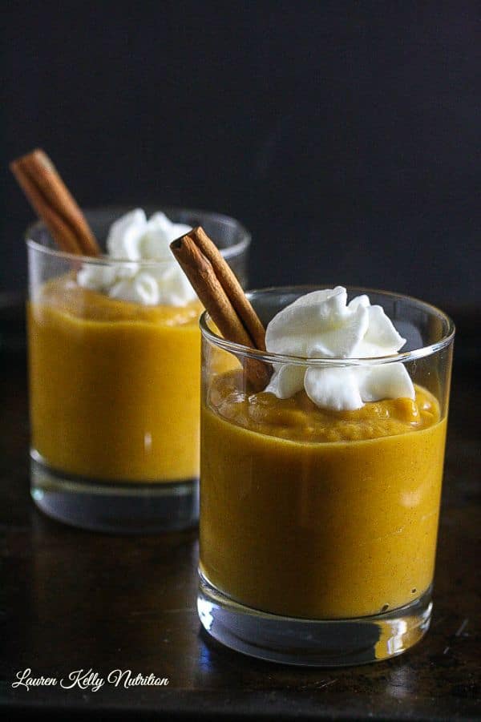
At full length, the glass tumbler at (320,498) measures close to 11.7 centimeters.
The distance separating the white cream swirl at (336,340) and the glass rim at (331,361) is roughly 1.9 centimeters.
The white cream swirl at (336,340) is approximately 4.7 centimeters in width.
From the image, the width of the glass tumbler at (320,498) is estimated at 7.4 centimeters.
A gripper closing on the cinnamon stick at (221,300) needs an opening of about 1.2 centimeters.
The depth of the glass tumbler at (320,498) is 50.7 centimeters.
